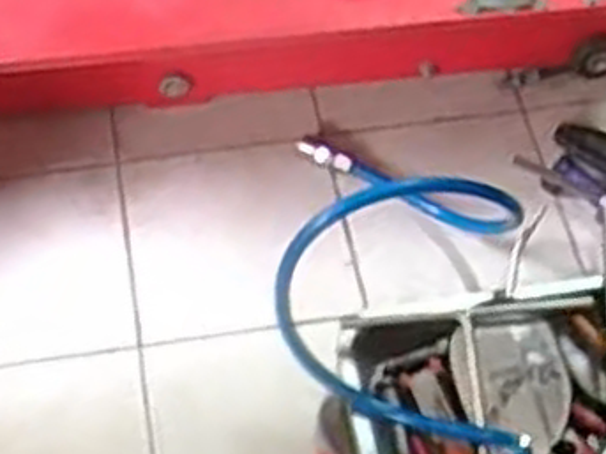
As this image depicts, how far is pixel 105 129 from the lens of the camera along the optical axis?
3.830ft

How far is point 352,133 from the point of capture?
1.187m

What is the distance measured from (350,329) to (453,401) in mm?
100

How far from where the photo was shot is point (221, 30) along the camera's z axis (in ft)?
3.332

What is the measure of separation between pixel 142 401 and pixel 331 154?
11.77 inches

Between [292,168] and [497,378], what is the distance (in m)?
0.299

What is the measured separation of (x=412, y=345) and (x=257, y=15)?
309 millimetres

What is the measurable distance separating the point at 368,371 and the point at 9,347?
311 millimetres

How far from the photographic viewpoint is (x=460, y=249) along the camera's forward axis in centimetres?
109.9

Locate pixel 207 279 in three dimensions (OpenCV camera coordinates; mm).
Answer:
(-86, 47, 1077)

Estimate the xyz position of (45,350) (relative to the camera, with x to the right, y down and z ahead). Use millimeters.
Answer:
(-225, 107, 1045)

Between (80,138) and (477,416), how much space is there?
1.545ft

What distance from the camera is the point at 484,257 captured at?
3.560 ft

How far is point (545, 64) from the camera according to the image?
3.986ft

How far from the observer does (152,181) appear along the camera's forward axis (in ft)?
3.745

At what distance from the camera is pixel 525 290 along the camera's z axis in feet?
3.403

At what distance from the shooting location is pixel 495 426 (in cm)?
95.3

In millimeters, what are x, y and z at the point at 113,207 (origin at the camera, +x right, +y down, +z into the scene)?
(-178, -19, 1125)
